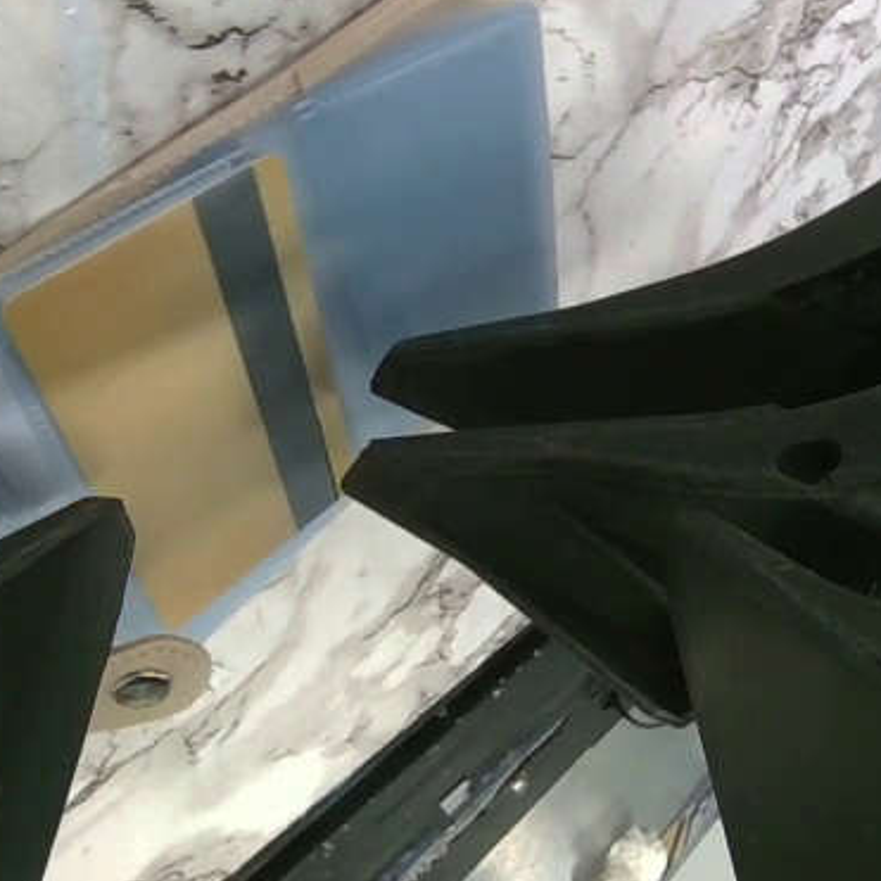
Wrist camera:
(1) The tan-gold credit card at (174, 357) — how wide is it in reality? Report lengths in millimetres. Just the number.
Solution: 53
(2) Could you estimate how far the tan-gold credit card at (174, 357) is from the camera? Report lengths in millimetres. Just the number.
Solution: 160
